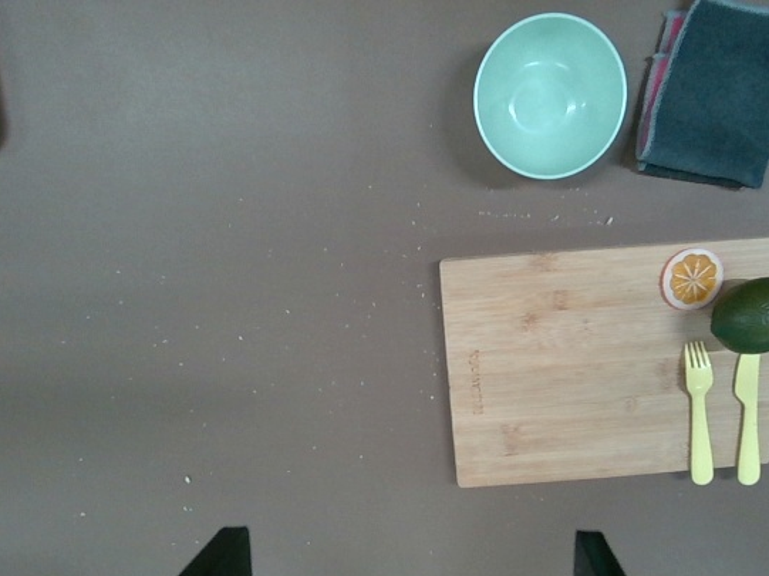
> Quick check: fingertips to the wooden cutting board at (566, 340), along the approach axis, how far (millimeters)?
367 millimeters
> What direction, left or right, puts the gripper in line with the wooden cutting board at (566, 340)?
right
